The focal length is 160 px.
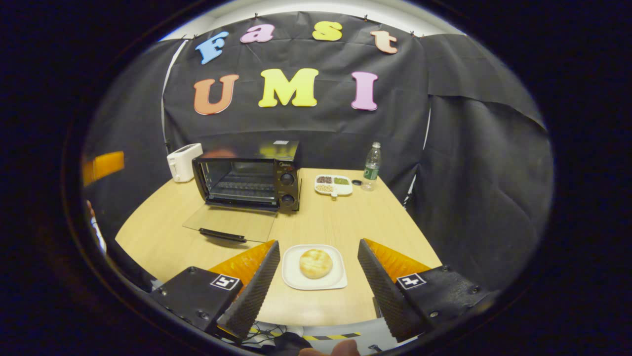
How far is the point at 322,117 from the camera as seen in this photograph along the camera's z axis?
841 mm

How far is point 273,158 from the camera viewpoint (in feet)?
1.312

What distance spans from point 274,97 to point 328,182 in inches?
25.50

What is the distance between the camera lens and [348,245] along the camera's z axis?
1.180 feet

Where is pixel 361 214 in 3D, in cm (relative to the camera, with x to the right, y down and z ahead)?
(14.0, 11.8, 47.6)

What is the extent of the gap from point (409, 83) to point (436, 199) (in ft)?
2.857

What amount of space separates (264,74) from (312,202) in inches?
34.19

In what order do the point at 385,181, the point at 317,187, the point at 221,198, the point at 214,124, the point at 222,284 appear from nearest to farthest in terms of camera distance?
1. the point at 222,284
2. the point at 221,198
3. the point at 317,187
4. the point at 214,124
5. the point at 385,181

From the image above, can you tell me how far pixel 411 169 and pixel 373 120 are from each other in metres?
0.473

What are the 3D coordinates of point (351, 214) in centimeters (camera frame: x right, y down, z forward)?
(10.6, 11.7, 47.7)

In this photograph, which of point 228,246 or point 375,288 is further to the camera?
point 228,246

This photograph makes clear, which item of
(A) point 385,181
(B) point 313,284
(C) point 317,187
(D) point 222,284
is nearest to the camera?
(D) point 222,284

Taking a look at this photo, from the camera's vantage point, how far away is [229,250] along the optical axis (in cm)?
31.0

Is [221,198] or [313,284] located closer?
[313,284]

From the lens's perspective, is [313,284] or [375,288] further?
[313,284]

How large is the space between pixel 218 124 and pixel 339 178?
0.787 meters

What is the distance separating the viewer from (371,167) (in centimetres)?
58.7

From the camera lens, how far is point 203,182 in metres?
0.402

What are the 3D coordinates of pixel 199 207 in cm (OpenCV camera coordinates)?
(-43.1, 10.8, 44.9)

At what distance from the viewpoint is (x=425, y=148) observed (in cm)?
86.5

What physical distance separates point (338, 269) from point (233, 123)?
3.137ft

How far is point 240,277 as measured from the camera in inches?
3.04

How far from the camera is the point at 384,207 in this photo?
505mm
